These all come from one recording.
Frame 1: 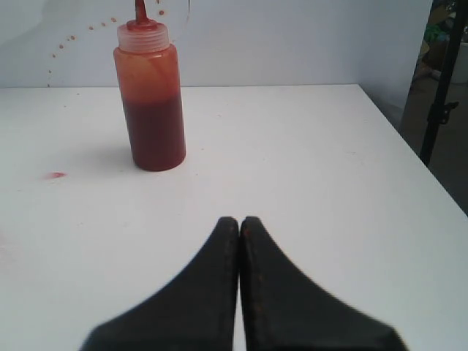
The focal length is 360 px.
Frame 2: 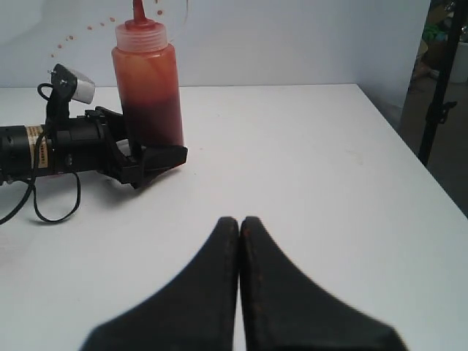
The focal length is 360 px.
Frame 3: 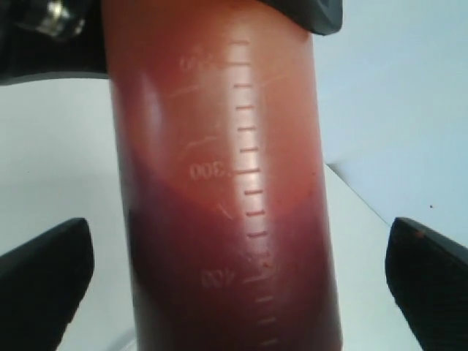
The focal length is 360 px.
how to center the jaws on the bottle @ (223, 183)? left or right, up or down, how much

Left: 0.4 cm / up: 4.2 cm.

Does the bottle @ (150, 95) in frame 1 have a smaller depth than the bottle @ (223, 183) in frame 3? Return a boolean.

False

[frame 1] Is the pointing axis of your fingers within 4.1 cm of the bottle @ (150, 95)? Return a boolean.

False

